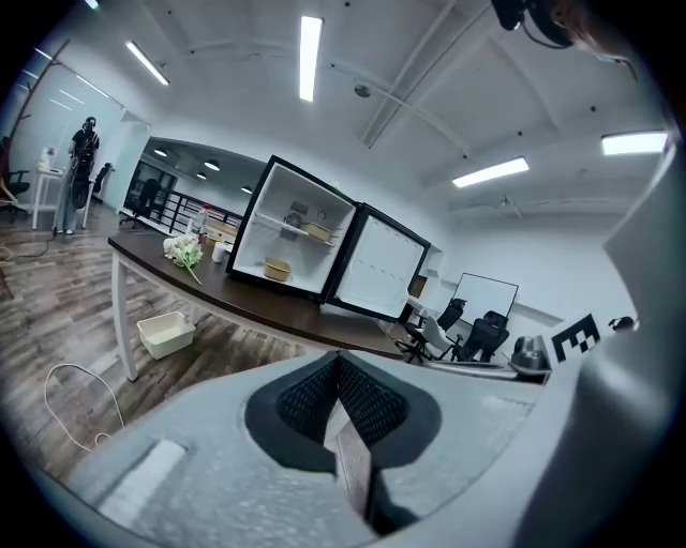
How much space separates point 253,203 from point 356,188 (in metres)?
2.945

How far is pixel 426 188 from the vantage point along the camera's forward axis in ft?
10.833

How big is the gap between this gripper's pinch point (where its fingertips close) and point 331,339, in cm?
40.6

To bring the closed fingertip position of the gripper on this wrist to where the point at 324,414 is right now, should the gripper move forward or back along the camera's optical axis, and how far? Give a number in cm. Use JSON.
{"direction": "back", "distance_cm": 3.0}

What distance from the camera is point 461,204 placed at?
10.322 feet

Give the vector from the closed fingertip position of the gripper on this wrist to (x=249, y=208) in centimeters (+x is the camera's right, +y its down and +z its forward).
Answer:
(-32.9, -27.7, 40.0)

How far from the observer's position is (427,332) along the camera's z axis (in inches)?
74.67

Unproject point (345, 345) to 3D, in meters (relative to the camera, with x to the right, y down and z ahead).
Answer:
(0.019, 0.241, 0.495)

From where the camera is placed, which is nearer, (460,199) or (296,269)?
(296,269)

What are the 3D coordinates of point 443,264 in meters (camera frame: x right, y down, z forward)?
(2.655, -0.158, 3.744)

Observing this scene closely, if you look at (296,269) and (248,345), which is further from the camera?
(248,345)

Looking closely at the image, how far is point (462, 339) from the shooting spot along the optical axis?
6.590 ft

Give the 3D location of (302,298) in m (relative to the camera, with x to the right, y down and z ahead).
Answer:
(-0.168, 0.123, 0.716)

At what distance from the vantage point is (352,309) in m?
0.705

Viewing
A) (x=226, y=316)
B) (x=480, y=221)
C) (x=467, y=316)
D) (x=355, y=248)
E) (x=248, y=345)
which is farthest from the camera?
(x=480, y=221)

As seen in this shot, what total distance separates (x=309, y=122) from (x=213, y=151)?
7.130 ft

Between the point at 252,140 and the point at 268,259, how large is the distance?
3325mm

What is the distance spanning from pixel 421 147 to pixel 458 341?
11.484 feet

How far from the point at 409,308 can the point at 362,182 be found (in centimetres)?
315.0

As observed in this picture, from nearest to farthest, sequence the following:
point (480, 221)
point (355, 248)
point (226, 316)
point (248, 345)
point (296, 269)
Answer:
point (226, 316)
point (355, 248)
point (296, 269)
point (248, 345)
point (480, 221)

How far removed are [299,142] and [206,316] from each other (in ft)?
10.643

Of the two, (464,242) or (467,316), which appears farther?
(464,242)

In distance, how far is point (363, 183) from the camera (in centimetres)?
302.4

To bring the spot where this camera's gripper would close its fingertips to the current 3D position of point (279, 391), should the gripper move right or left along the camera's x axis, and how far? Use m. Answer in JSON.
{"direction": "left", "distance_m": 0.033}

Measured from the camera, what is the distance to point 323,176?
2.834m

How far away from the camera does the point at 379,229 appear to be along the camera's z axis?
0.702m

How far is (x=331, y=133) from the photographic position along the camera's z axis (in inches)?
103.38
